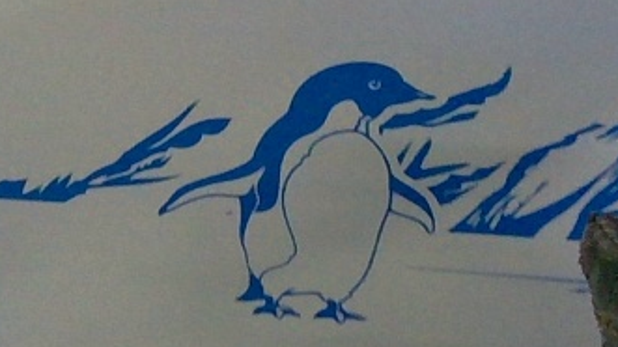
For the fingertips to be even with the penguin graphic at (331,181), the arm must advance 0.120 m.
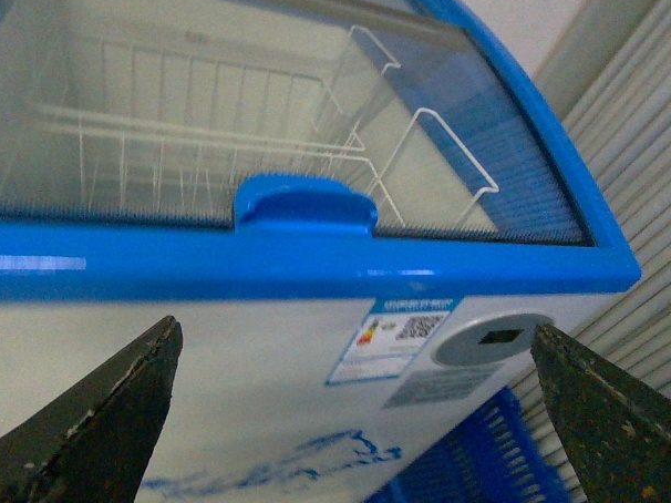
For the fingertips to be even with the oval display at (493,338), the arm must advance 0.173 m.
